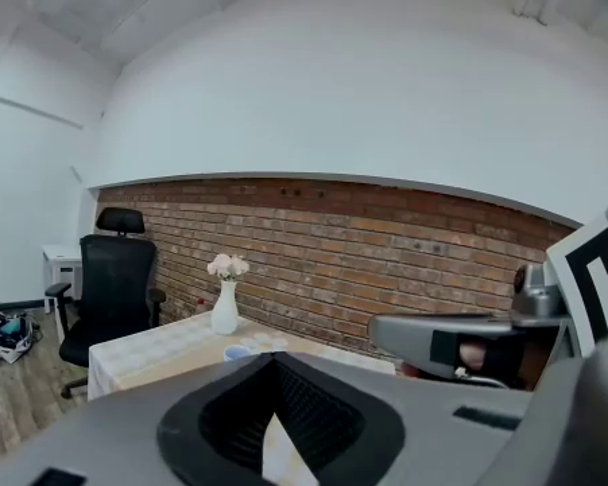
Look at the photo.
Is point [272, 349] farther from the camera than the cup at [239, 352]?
yes
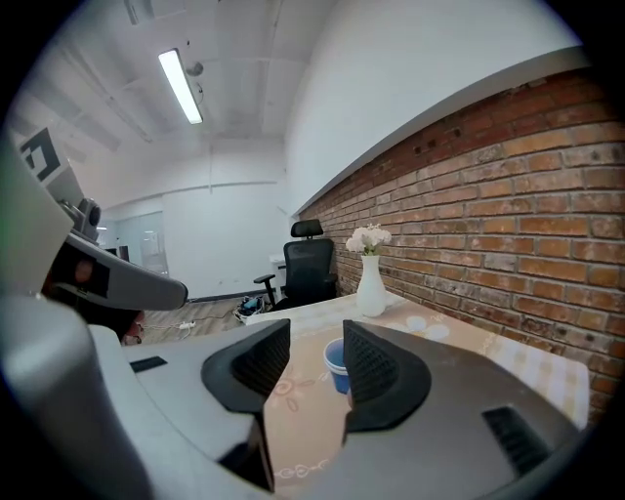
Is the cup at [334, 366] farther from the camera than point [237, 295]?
no
